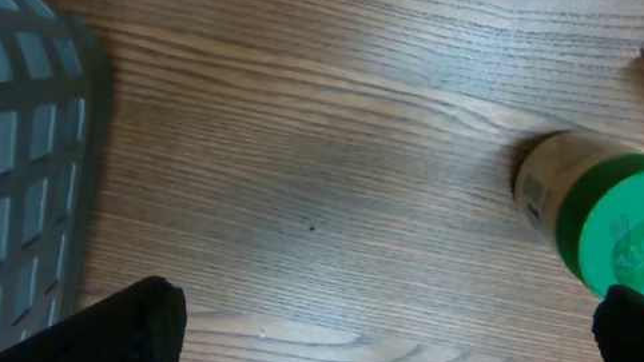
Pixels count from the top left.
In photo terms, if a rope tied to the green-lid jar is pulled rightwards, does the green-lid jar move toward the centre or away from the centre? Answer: away from the centre
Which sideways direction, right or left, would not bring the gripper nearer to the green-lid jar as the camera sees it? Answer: left
